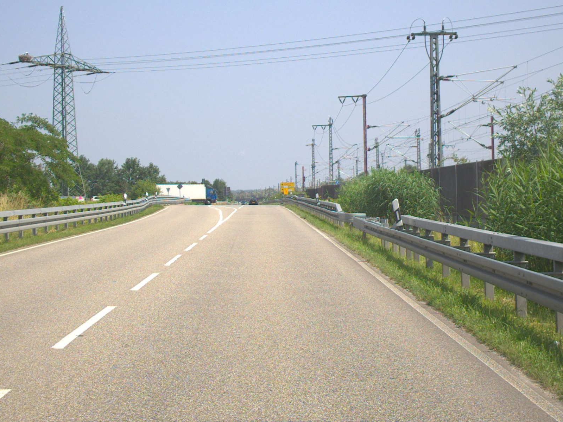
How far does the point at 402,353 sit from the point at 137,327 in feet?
10.8

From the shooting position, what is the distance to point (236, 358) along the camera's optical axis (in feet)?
35.3

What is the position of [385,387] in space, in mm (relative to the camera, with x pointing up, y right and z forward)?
(-1349, 799, 9303)

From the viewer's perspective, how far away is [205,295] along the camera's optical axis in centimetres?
1695

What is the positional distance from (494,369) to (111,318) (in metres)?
5.29

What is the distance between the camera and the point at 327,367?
1026cm

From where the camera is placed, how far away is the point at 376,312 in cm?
1484

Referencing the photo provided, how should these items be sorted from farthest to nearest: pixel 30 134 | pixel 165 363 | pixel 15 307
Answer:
1. pixel 30 134
2. pixel 15 307
3. pixel 165 363

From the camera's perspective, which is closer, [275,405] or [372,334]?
[275,405]

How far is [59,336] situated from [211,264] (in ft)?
38.3

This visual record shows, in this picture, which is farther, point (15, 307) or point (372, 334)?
point (15, 307)

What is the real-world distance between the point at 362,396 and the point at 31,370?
284 centimetres

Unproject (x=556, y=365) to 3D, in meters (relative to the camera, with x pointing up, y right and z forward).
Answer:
(-1.23, 2.21, 9.72)

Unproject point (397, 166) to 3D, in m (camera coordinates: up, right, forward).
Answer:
(1.75, 4.58, 47.79)

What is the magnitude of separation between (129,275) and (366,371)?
1107 centimetres

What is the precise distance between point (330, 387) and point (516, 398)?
1.40 meters

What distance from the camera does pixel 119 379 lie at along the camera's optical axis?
960cm

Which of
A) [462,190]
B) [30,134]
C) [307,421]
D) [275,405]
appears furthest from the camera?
[462,190]

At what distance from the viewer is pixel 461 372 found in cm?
1006

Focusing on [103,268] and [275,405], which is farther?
[103,268]

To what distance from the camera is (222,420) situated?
7906 millimetres

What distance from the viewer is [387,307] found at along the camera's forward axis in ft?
50.9

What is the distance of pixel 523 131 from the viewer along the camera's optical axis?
21311 millimetres
